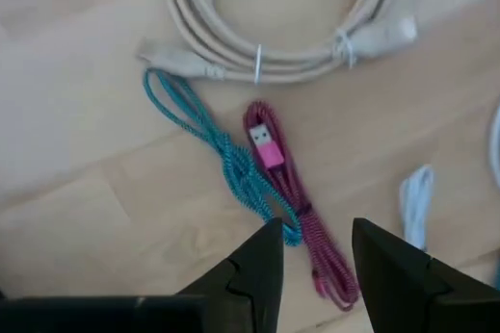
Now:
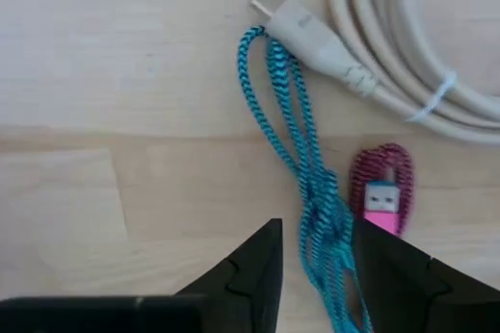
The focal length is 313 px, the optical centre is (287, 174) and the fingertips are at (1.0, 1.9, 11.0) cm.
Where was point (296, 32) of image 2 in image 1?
[168, 63]
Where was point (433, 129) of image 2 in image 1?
[271, 83]
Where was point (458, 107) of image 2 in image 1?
[277, 64]
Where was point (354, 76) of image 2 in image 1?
[210, 72]
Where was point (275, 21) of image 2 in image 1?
[153, 62]
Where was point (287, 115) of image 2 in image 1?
[189, 112]
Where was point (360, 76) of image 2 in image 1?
[214, 70]
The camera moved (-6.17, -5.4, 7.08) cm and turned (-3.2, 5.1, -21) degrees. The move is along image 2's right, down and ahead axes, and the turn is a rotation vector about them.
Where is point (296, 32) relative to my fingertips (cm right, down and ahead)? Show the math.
Same point in image 1: (168, 63)
Lens distortion: small
Without the rotation = (168, 63) rotated by (3.2, -5.1, 21) degrees = (187, -4)
Parallax in x = 187 - 296 = -109 px
Pixels from centre = 187 - 287 = -100 px
Depth = (focal length * move right - pixels from centre * move ahead) / parallax = (313 * (-6.17) - (-100) * 7.08) / (-109) = (-1931.21 - (-708)) / (-109) = -1223.21 / (-109) = 11.2 cm
Right of the camera = (x - centre x) * depth / focal length = (296 - 287) * 11.2 / 313 = 0.3 cm
Down from the camera = (y - centre y) * depth / focal length = (32 - 174) * 11.2 / 313 = -5.1 cm
Offset = (right, down, depth) - fingertips = (0.3, -5.1, 11.2) - (1.0, 1.9, 11.0) = (-0.7, -7.0, 0.2) cm
Between the fingers? no
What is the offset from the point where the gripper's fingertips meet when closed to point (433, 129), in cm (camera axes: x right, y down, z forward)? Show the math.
Same point in image 1: (271, 83)
Lens distortion: small
Without the rotation = (271, 83) rotated by (3.2, -5.1, 21) degrees = (281, 59)
Parallax in x = 281 - 433 = -152 px
Pixels from centre = 281 - 287 = -6 px
Depth = (focal length * move right - pixels from centre * move ahead) / parallax = (313 * (-6.17) - (-6) * 7.08) / (-152) = (-1931.21 - (-42.48)) / (-152) = -1888.73 / (-152) = 12.4 cm
Right of the camera = (x - centre x) * depth / focal length = (433 - 287) * 12.4 / 313 = 5.8 cm
Down from the camera = (y - centre y) * depth / focal length = (129 - 174) * 12.4 / 313 = -1.8 cm
Offset = (right, down, depth) - fingertips = (5.8, -1.8, 12.4) - (1.0, 1.9, 11.0) = (4.8, -3.7, 1.4) cm
Between the fingers? no
